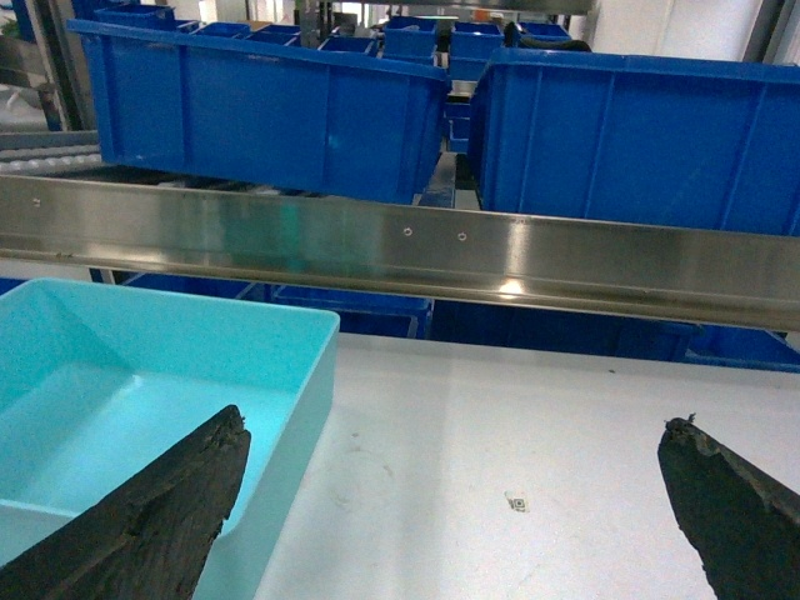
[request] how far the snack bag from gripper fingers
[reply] I don't see any snack bag in this image.
